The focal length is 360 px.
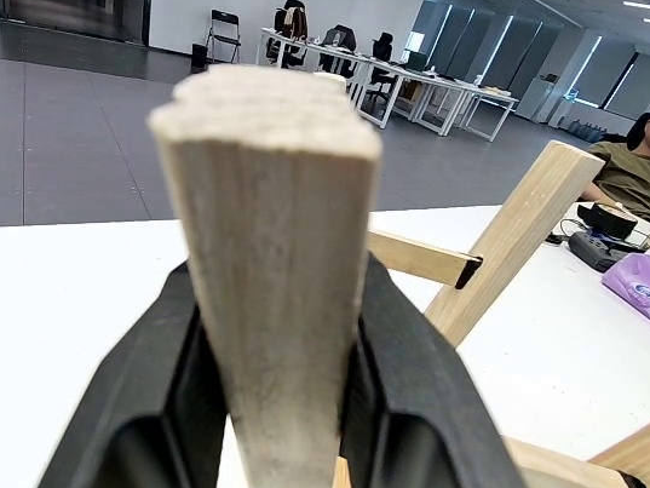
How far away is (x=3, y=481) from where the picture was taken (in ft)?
0.63

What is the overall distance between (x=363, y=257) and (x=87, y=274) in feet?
1.23

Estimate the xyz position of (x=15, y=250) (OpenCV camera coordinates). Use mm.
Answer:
(-300, 6, 339)

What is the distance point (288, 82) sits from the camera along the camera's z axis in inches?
2.39

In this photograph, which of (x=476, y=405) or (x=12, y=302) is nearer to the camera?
(x=476, y=405)

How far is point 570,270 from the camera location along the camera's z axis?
724 mm

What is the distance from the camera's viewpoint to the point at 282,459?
0.254ft

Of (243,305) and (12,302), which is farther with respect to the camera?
(12,302)

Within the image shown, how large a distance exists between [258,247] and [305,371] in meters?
0.03

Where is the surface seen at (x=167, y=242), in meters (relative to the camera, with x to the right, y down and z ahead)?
(-0.185, -0.001, 0.420)

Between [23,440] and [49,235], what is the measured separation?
0.23 meters

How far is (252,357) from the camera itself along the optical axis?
0.200 ft

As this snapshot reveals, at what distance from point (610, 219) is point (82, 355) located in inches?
41.17

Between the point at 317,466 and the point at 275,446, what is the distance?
1.3 centimetres

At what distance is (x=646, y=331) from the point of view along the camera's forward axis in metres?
0.59

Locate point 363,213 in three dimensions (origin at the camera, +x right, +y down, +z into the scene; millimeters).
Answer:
(5, -4, 50)

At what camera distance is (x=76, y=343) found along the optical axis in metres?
0.28

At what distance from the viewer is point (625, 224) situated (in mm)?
869

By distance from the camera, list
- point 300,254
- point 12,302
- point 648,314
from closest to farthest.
point 300,254 < point 12,302 < point 648,314

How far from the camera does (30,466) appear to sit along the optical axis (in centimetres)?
20.4

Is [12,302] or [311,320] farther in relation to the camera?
[12,302]

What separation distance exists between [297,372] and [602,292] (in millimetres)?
790

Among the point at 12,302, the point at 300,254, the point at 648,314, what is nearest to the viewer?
the point at 300,254
